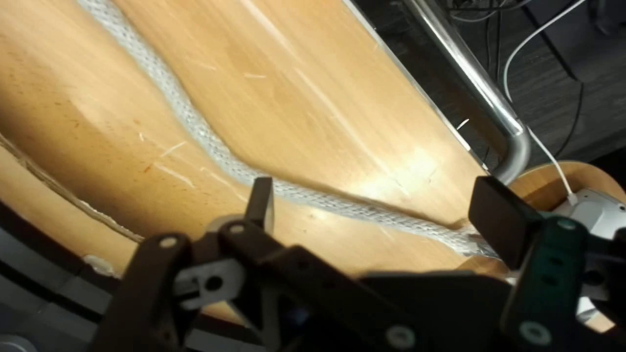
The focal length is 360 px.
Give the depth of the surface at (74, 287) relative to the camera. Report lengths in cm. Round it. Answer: 30 centimeters.
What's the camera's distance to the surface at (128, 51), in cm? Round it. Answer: 29 centimeters.
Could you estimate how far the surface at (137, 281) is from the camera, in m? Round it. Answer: 0.09 meters.
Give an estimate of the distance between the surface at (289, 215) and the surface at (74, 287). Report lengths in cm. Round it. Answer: 20 centimeters.
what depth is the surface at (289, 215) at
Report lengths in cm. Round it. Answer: 38 centimeters.
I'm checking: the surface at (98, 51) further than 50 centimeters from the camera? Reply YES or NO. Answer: NO.
